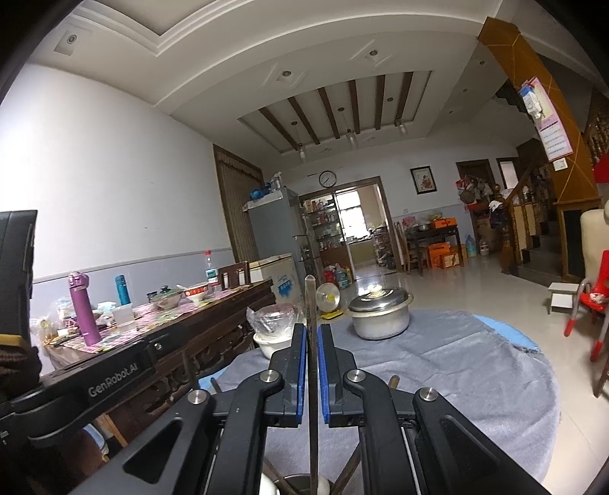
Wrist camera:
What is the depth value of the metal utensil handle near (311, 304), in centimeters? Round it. 12 centimeters
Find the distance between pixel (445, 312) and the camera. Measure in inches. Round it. 26 inches
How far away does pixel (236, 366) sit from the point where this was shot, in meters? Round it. 0.67 meters
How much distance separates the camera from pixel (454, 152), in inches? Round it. 151 inches
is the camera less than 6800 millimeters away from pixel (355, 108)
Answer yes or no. yes
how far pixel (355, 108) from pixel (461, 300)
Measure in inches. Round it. 115 inches
